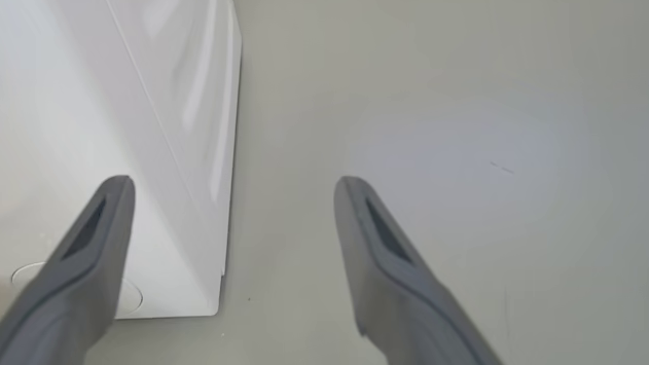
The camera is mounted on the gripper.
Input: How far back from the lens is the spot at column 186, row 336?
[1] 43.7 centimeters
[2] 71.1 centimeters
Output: [1] 43.7 centimeters
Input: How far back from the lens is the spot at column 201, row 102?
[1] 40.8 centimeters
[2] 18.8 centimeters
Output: [1] 40.8 centimeters
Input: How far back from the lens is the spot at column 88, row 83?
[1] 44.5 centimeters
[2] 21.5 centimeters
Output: [2] 21.5 centimeters
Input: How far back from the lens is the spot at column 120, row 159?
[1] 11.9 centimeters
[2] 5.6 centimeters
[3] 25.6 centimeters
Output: [3] 25.6 centimeters
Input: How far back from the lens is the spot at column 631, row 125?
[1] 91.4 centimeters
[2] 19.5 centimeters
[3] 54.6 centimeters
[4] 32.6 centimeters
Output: [3] 54.6 centimeters
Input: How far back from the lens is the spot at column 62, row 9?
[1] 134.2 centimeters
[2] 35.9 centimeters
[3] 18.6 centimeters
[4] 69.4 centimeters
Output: [3] 18.6 centimeters
